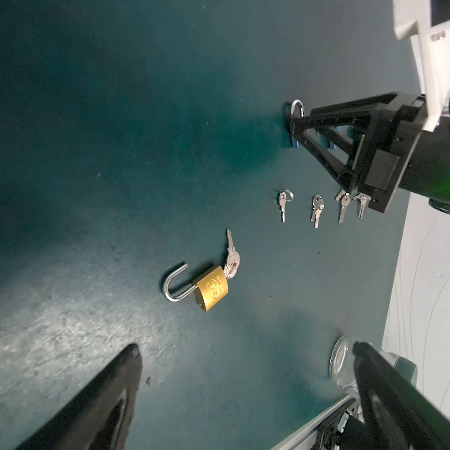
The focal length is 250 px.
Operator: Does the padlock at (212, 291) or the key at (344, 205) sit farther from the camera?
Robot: the key
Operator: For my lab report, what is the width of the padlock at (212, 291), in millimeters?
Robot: about 26 mm
